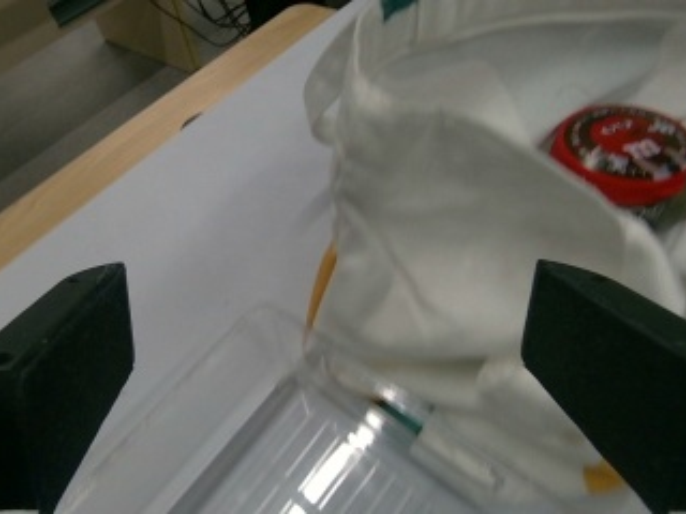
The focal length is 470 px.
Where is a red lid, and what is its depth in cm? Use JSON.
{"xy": [627, 150], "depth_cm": 23.9}
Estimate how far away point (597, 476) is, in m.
0.197
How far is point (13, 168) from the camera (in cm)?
150.2
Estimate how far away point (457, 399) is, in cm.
21.5
